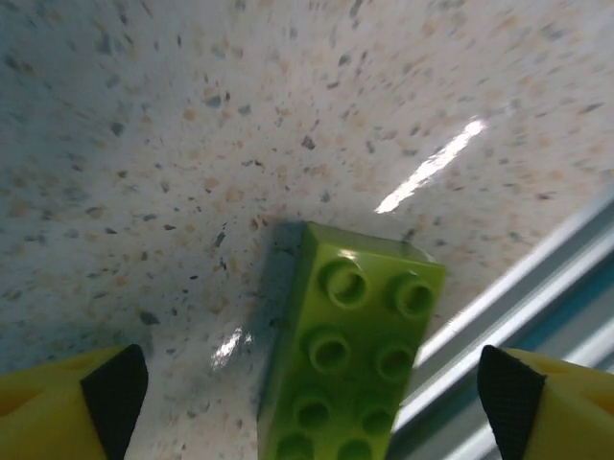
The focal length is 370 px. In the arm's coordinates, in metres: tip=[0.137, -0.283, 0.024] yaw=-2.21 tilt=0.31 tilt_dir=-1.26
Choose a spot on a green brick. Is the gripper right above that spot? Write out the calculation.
Green brick: pixel (366, 291)
Going straight down, the gripper lands at: (311, 366)
Offset right in the image: about 0.010 m
Offset up in the image: about 0.023 m
Image right, in the arm's axes = (cos(yaw), sin(yaw)) = (cos(-2.21), sin(-2.21)) = (-0.597, -0.803)
Image up, in the arm's axes = (-sin(yaw), cos(yaw)) = (0.803, -0.597)
Move = offset right * image right + offset up * image up = 0.010 * (-0.597, -0.803) + 0.023 * (0.803, -0.597) = (0.012, -0.022) m
Goal = tip + move = (0.137, -0.283) + (0.012, -0.022) = (0.149, -0.305) m
Distance to move = sqrt(0.012^2 + (-0.022)^2) = 0.025 m
Lined up (within 0.02 m)? 0.025 >= 0.02, so no
